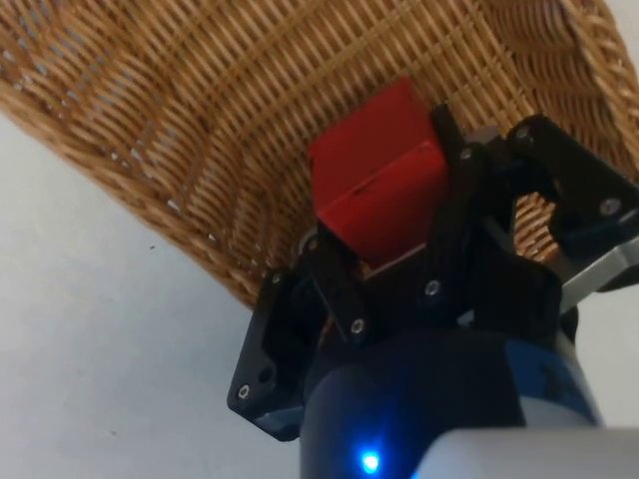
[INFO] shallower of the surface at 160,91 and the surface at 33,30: The surface at 33,30.
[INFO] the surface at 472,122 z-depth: 0.291 m.
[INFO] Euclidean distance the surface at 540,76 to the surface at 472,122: 0.037 m.
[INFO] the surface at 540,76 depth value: 0.267 m.
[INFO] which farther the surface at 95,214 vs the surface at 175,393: The surface at 175,393.
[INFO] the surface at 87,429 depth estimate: 0.443 m.
